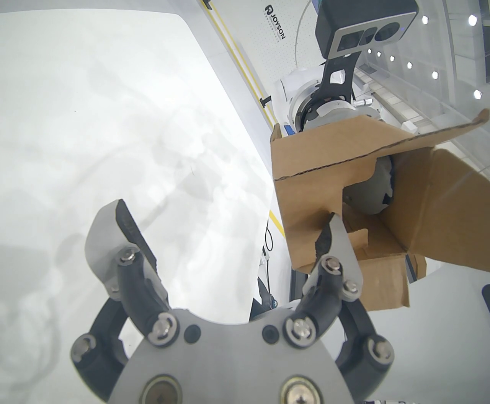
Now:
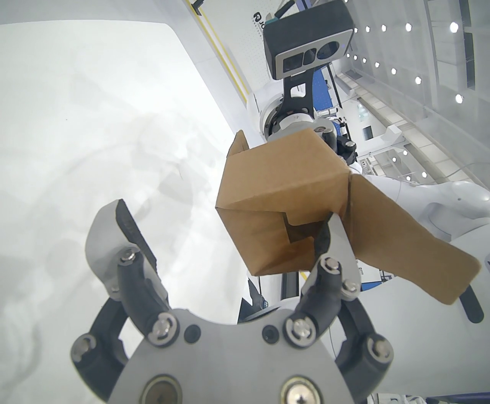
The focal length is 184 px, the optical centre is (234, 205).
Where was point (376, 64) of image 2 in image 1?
[391, 58]
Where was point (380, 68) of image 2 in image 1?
[395, 62]
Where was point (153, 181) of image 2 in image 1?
[167, 178]
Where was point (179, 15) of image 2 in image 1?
[190, 9]
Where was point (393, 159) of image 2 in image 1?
hidden
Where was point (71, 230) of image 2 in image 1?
[85, 228]
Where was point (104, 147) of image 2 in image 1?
[118, 142]
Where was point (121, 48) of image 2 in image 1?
[135, 40]
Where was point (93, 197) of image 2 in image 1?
[108, 194]
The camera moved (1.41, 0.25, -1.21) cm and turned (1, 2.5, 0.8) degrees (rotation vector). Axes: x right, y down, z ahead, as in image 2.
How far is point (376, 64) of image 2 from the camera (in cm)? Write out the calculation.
Match in image 1: (391, 58)
Lens distortion: too large to triangulate
Depth ~ 467.0 cm
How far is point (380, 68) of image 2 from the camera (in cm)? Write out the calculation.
Match in image 1: (395, 62)
Lens distortion: too large to triangulate
Depth ~ 464.0 cm
